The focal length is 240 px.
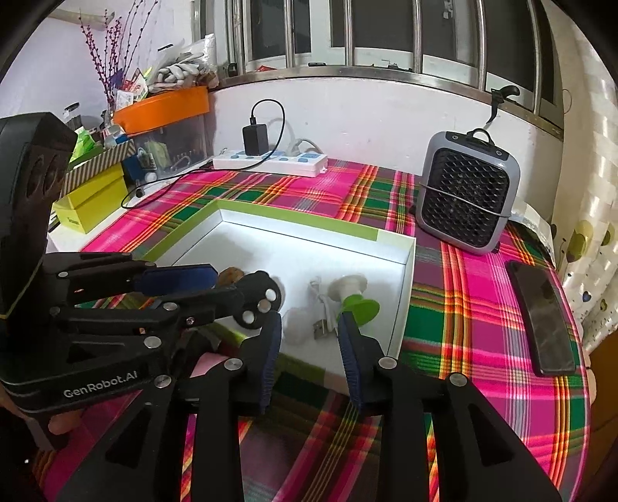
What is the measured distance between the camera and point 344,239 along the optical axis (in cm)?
23.9

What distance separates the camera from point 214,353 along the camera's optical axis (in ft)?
0.497

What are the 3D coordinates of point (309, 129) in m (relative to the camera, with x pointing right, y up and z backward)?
(0.004, 0.287, -0.473)

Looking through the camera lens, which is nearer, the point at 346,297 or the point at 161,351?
the point at 161,351

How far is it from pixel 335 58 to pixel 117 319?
1.969 feet

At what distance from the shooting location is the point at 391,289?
0.671 ft

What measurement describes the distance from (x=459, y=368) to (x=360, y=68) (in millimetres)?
507

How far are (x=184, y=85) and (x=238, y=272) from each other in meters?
0.486

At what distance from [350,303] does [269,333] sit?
0.264 feet

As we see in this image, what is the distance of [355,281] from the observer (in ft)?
0.594

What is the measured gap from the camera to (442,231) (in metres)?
0.246

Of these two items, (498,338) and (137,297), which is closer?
(498,338)

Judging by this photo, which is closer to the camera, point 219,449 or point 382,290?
point 219,449

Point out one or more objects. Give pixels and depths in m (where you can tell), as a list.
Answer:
- white power strip [270,162]: 0.425 m
- black plug-in charger [255,136]: 0.424 m
- dark smartphone [541,317]
- yellow-green cardboard box [91,201]
- orange plastic tub [162,110]: 0.368 m

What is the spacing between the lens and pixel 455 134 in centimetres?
19.5

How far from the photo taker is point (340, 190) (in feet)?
1.208

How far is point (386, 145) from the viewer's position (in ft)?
1.414

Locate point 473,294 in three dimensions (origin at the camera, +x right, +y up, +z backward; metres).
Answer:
(0.165, -0.036, -0.194)
